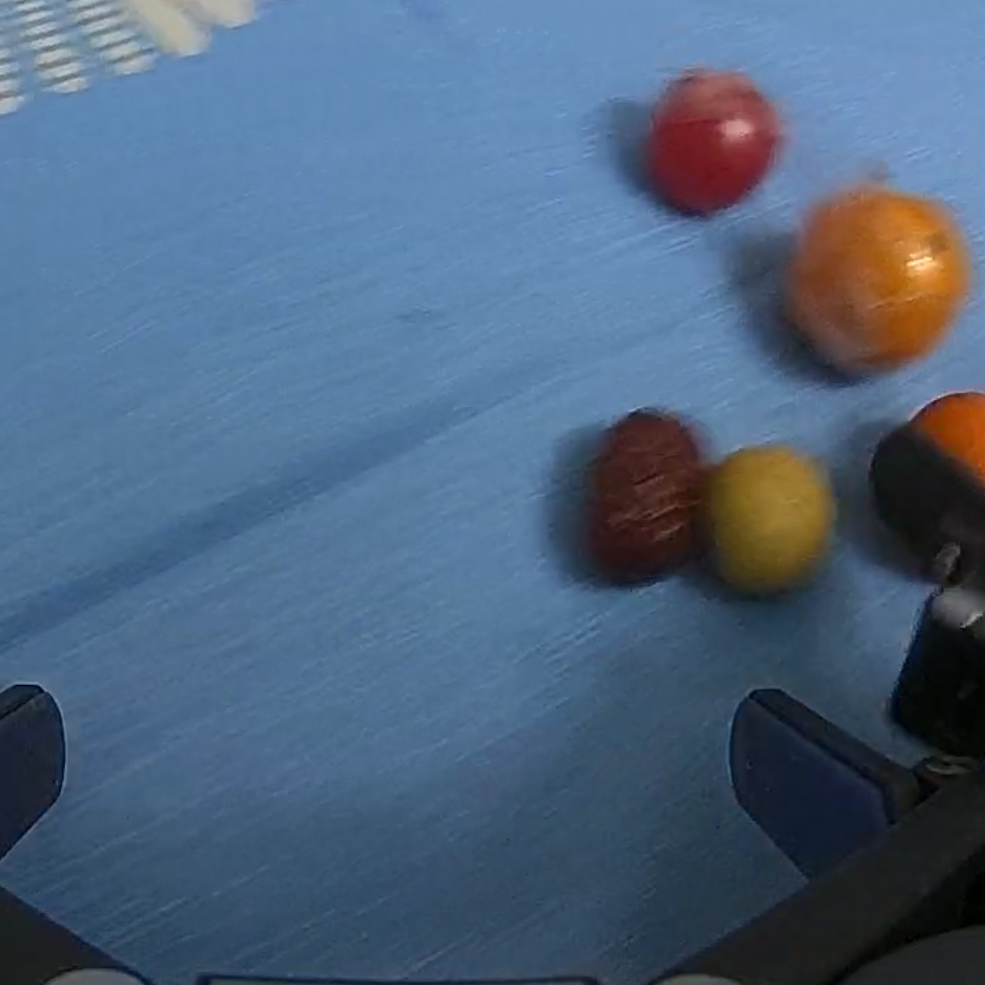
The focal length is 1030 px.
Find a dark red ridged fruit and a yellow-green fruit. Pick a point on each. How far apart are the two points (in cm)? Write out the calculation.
Dark red ridged fruit: at (643, 495), depth: about 17.8 cm
Yellow-green fruit: at (771, 519), depth: about 17.1 cm
Gap in the image plane: about 2.2 cm
Depth gap = 17.8 - 17.1 = 0.7 cm
Distance = sqrt(gap in the image plane^2 + depth gap^2) = sqrt(2.2^2 + 0.7^2) = 2.3 cm
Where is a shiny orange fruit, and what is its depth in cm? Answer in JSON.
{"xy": [880, 278], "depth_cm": 18.7}
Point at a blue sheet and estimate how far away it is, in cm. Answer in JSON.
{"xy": [157, 383], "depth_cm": 18.4}
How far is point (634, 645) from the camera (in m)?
0.17
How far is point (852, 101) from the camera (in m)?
0.24
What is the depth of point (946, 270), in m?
0.18
